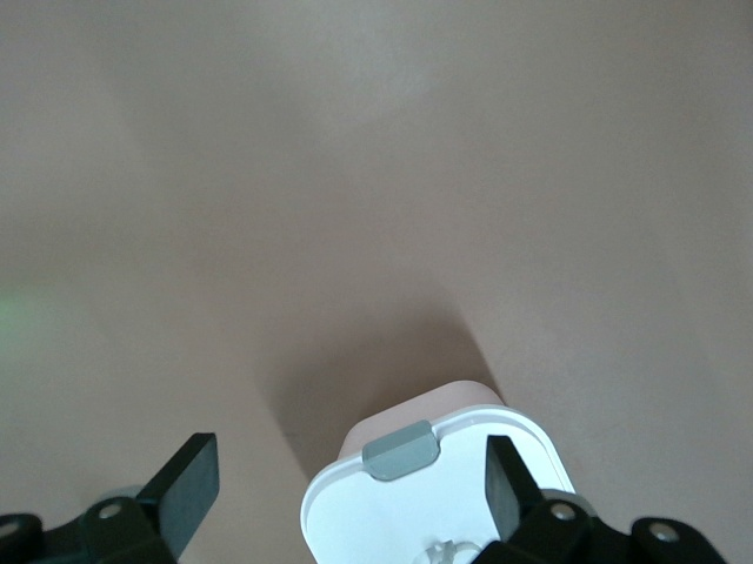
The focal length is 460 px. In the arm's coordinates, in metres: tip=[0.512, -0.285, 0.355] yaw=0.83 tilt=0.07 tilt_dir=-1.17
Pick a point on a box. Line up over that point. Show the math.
Box: pixel (471, 482)
Going straight down, the gripper lands at: (380, 293)
Error right in the picture ≈ 0.079 m
Error up in the picture ≈ -0.140 m
Picture right, in the arm's axes = (cos(yaw), sin(yaw)) = (cos(0.83), sin(0.83)) = (0.675, 0.738)
Picture up, in the arm's axes = (-sin(yaw), cos(yaw)) = (-0.738, 0.675)
Move = error right * picture right + error up * picture up = 0.079 * (0.675, 0.738) + (-0.140) * (-0.738, 0.675) = (0.157, -0.036) m
Goal = tip + move = (0.512, -0.285) + (0.157, -0.036) = (0.669, -0.321) m
Distance to move = sqrt(0.157^2 + (-0.036)^2) = 0.161 m
Already lined up (within 0.02 m)? 0.161 >= 0.02, so no
